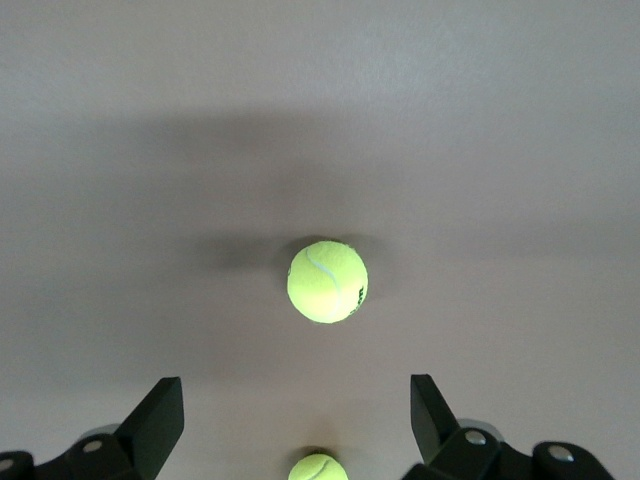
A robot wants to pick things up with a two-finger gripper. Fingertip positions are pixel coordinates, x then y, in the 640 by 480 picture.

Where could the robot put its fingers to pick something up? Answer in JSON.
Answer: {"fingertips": [[275, 278], [378, 276]]}

